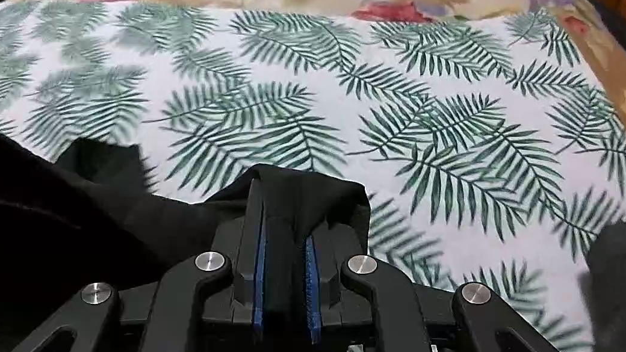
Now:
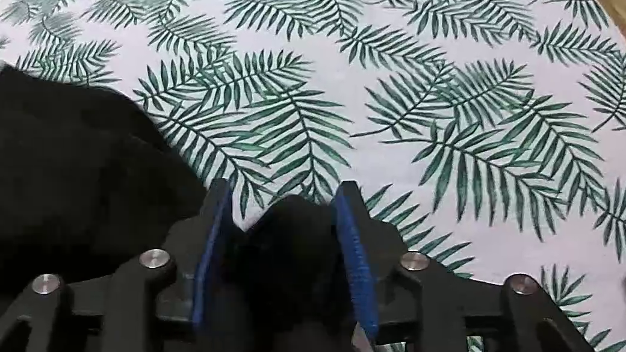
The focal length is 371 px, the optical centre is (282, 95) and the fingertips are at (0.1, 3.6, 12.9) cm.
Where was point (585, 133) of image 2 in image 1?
[548, 156]
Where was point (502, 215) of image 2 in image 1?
[469, 220]
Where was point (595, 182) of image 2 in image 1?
[554, 196]
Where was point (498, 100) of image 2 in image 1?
[472, 128]
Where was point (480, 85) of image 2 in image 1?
[457, 115]
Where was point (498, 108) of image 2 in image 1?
[472, 134]
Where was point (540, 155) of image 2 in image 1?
[505, 173]
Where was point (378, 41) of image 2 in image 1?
[372, 77]
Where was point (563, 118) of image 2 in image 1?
[529, 143]
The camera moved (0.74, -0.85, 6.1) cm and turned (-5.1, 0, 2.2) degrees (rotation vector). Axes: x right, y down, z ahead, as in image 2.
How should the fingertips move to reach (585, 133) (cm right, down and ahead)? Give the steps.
Match in image 1: (548, 156)
Lens distortion: too large to triangulate
Estimated depth ~ 22.5 cm
Right of the camera ~ 24.6 cm
Down from the camera ~ 3.2 cm
From the fingertips = (right, down, depth) - fingertips = (24.6, 3.2, 22.5) - (0.1, 3.6, 12.9) = (24.5, -0.4, 9.6) cm
Between the fingers? no
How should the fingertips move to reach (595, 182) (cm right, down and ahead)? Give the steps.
Match in image 1: (554, 196)
Lens distortion: too large to triangulate
Estimated depth ~ 19.5 cm
Right of the camera ~ 23.1 cm
Down from the camera ~ 6.5 cm
From the fingertips = (right, down, depth) - fingertips = (23.1, 6.5, 19.5) - (0.1, 3.6, 12.9) = (23.0, 2.9, 6.6) cm
Between the fingers? no
